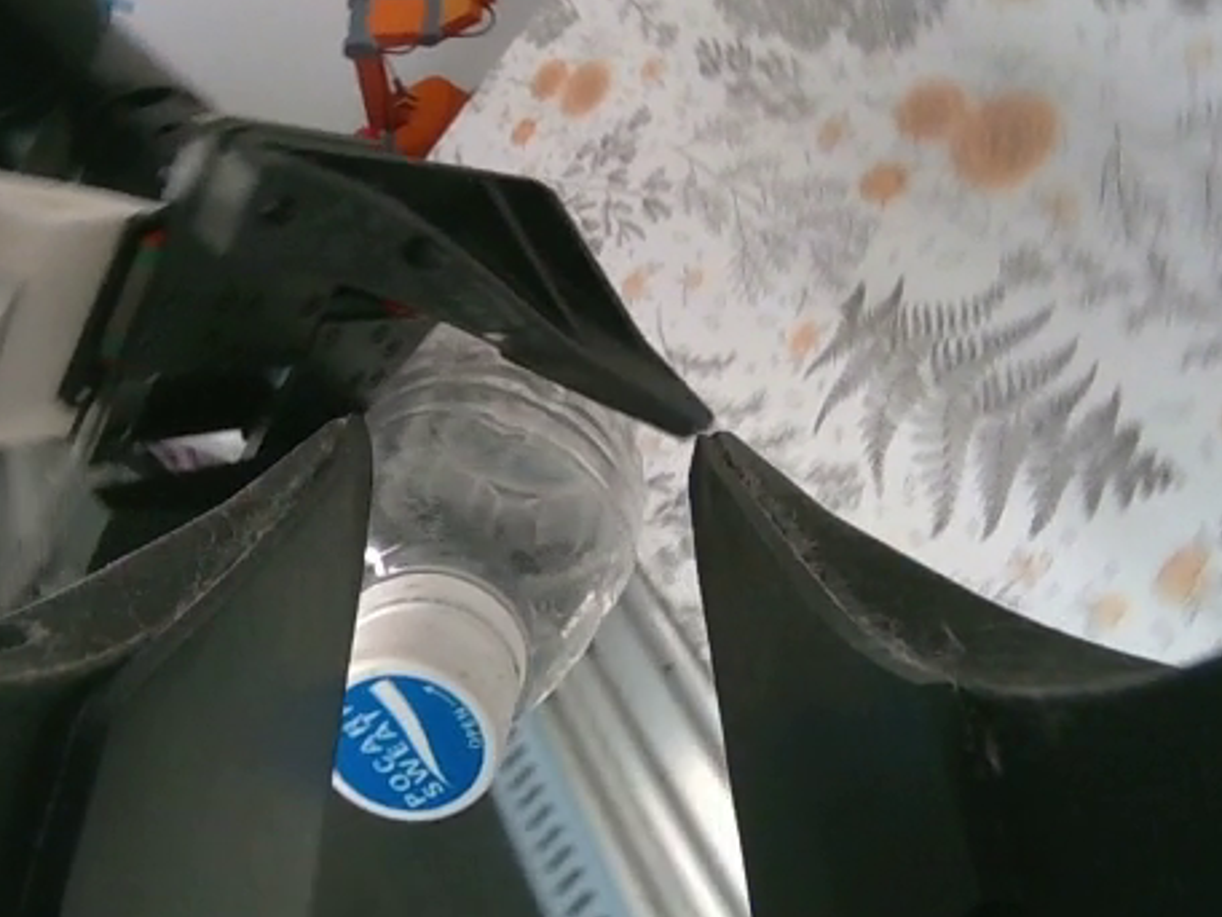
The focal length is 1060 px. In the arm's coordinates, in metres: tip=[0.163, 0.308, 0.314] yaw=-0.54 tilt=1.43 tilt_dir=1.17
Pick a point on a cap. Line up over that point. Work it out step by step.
Cap: at (438, 650)
Where the gripper would land: (1169, 706)
Offset right in the image ≈ -0.023 m
Offset up in the image ≈ -0.024 m (as if seen from straight overhead; perspective puts the point's pixel above the landing spot)
Image right, in the arm's axes = (cos(yaw), sin(yaw)) = (cos(-0.54), sin(-0.54)) = (0.858, -0.514)
Image up, in the arm's axes = (-sin(yaw), cos(yaw)) = (0.514, 0.858)
Move = offset right × image right + offset up × image up = -0.023 × (0.858, -0.514) + (-0.024) × (0.514, 0.858) = (-0.032, -0.009) m
Target = tip + move = (0.163, 0.308) + (-0.032, -0.009) = (0.131, 0.299) m
Length of the move = √((-0.032)² + (-0.009)²) = 0.033 m
Lined up before moving (within 0.02 m)? 0.033 ≥ 0.02, so no
